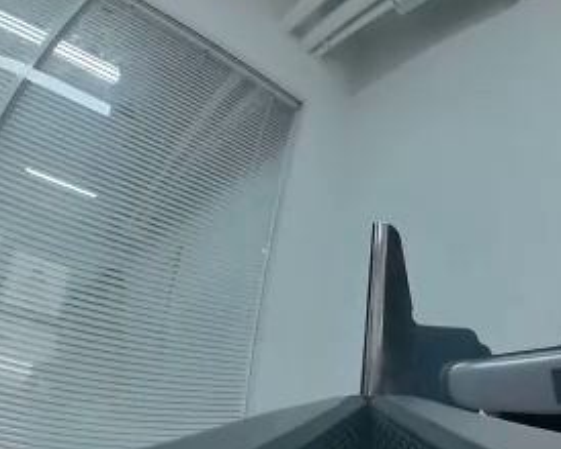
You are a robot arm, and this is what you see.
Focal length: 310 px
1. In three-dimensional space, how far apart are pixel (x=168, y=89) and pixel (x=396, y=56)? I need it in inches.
Straight line: 47.2 in.
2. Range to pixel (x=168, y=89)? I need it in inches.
About 49.7 in from the camera.
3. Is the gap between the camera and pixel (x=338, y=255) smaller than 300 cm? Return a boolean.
True
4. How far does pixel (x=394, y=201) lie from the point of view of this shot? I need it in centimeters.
Roughly 119.8 cm from the viewpoint.
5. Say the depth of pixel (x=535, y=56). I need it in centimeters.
It's roughly 82.0 cm from the lens.
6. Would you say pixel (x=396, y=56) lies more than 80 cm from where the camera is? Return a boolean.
True
